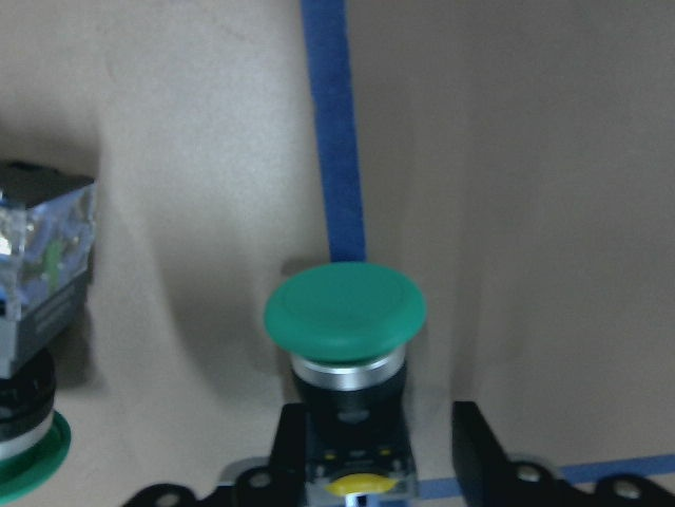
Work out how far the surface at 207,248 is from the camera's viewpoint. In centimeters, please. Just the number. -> 13.4
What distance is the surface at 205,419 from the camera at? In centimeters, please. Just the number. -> 15.9
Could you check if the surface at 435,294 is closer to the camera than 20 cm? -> yes
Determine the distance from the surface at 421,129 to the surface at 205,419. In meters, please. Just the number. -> 0.112
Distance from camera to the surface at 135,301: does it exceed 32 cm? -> no
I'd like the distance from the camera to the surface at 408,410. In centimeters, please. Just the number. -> 16.0
